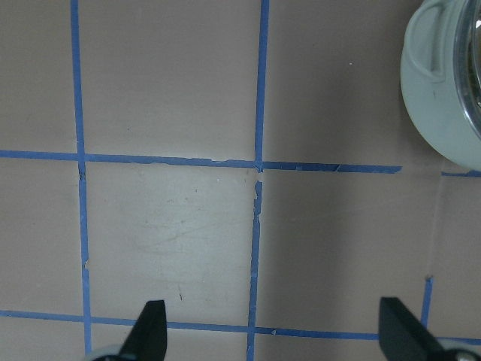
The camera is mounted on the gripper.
Give me the in-plane correction for aiming the gripper at the pot handle.
Options: right 0.167 m and down 0.178 m | left 0.167 m and down 0.178 m | left 0.167 m and up 0.178 m | right 0.167 m and up 0.178 m
-> right 0.167 m and up 0.178 m
What is the depth value of the pot handle?
Options: 0.600 m | 0.341 m
-> 0.341 m
